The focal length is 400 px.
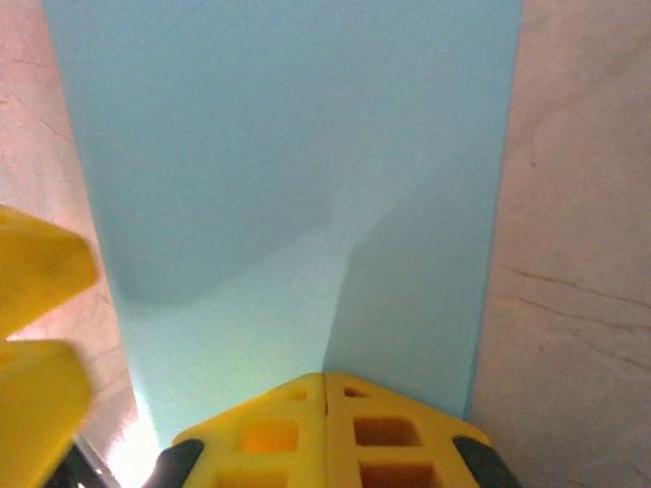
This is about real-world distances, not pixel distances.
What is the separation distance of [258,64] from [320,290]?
47mm

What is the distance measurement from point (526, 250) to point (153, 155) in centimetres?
9.8

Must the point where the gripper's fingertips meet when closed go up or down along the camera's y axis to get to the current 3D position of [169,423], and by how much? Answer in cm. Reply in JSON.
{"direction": "down", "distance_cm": 3.9}

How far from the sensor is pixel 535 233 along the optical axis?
0.183ft

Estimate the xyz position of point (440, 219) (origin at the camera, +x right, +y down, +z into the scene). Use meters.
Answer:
(0.019, -0.004, 0.064)

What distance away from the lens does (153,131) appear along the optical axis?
0.358 feet

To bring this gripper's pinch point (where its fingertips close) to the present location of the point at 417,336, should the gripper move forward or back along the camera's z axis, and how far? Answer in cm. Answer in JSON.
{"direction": "back", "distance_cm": 2.0}

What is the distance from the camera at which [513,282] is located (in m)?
0.06

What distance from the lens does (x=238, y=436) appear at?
0.218 ft

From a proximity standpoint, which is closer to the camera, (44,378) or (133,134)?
(44,378)

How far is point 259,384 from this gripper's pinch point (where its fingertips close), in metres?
0.03

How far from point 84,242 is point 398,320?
0.329 ft

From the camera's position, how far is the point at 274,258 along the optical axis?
91 millimetres

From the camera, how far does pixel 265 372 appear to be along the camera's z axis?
10.7cm

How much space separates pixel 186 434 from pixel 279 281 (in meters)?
0.04

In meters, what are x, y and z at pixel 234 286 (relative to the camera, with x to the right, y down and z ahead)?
(-0.023, 0.011, 0.104)

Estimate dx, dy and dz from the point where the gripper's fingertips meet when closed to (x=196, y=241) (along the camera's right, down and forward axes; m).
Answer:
(-0.036, -0.036, 0.017)

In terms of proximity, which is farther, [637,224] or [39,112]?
[39,112]

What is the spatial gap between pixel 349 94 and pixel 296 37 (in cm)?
1.5

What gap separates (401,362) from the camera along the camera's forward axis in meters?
0.08

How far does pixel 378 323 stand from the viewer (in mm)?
78

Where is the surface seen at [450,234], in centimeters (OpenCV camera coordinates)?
(2.1, -0.2, 6.4)

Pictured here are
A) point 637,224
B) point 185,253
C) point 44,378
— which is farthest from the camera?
point 185,253

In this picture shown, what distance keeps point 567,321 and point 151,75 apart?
10.6 centimetres

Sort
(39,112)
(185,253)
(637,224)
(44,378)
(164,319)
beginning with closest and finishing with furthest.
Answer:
1. (637,224)
2. (44,378)
3. (185,253)
4. (164,319)
5. (39,112)

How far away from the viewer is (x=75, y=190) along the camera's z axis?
0.16 metres
